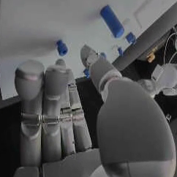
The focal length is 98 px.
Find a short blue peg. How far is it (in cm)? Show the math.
Location: (112, 21)
Edges: (103, 7), (121, 36)
Apparent size = sqrt((121 - 103)**2 + (36 - 7)**2) = 34 px
True size ~ 4.1 cm
Distance from the camera = focal length * true size / apparent size = 98 * 4.1 / 34 = 11.8 cm
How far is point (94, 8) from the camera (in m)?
0.117
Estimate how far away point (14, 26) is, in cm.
7.2
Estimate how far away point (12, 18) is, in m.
0.065
